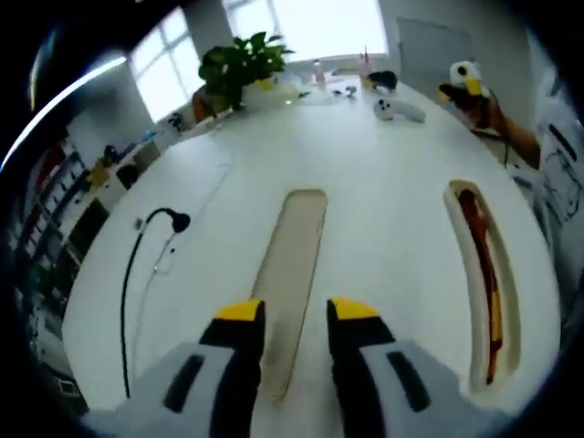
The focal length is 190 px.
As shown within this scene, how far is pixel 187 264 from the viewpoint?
22.2 centimetres

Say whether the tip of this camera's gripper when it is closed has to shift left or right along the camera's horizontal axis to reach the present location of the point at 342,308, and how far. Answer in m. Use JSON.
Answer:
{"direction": "right", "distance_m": 0.029}

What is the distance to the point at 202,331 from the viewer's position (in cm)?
15.5

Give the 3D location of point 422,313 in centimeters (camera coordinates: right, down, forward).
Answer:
(10.8, 8.2, 12.1)

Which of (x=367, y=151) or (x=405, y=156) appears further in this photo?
(x=367, y=151)

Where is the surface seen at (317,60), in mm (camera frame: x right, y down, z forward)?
(120, -912, 832)

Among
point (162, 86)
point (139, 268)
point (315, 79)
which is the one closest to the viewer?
point (139, 268)

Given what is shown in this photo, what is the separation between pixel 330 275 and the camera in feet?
0.564

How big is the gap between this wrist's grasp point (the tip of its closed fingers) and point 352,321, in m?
0.050

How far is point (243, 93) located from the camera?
63.3 cm

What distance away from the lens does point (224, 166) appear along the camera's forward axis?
0.388 metres

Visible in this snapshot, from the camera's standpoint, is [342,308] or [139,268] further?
[139,268]

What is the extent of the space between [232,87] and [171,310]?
781 millimetres

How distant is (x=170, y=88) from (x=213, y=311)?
3576mm

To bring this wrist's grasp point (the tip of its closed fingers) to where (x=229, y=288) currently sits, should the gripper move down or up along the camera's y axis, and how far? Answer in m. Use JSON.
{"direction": "down", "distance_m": 0.026}

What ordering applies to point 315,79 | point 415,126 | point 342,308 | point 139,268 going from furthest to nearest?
point 315,79 → point 415,126 → point 139,268 → point 342,308

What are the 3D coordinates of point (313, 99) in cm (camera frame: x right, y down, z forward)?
(6.5, -44.6, 62.8)

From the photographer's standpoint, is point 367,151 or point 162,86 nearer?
point 367,151

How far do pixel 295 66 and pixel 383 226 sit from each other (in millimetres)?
2355

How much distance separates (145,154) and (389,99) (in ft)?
10.370

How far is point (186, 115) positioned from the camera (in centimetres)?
243.3

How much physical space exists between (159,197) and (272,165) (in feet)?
1.033

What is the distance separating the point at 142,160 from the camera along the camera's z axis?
2181mm

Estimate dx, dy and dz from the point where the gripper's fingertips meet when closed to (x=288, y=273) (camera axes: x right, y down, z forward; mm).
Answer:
(-5, 5, 59)

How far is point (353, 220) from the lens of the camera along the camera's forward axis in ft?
0.685

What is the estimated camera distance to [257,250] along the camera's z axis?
0.212 m

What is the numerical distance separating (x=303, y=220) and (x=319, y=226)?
0.91 inches
